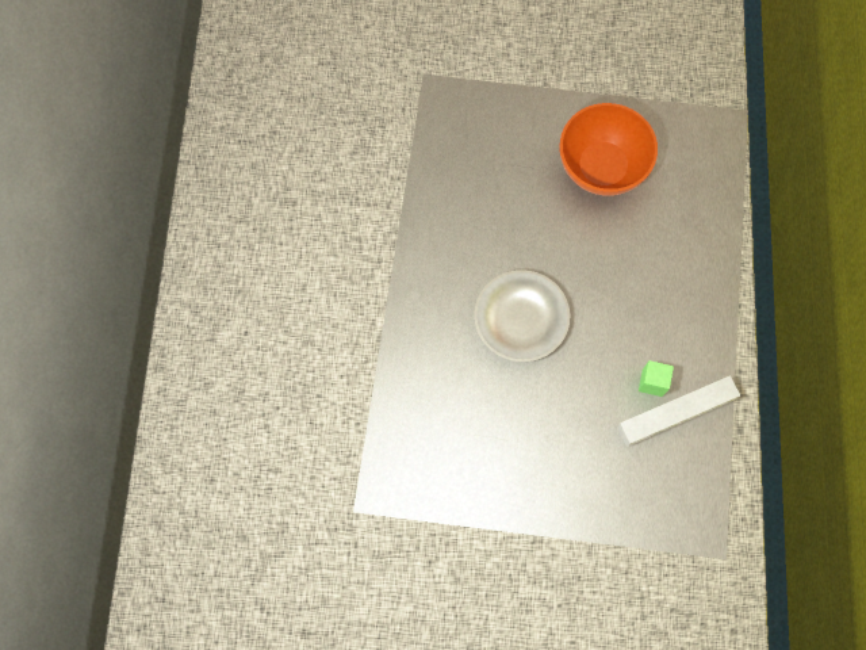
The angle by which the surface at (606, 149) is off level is 1°.
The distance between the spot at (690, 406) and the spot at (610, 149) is 0.330 meters.
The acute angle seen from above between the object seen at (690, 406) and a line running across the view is 22°.
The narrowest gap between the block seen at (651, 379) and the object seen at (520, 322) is 0.094 meters.
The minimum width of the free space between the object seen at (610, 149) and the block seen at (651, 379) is 0.201 meters.
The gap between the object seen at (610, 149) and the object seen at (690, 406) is 0.240 meters.
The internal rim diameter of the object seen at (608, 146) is 0.108 meters.
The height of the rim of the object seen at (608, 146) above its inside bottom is 0.044 meters.
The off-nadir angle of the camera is 17°.
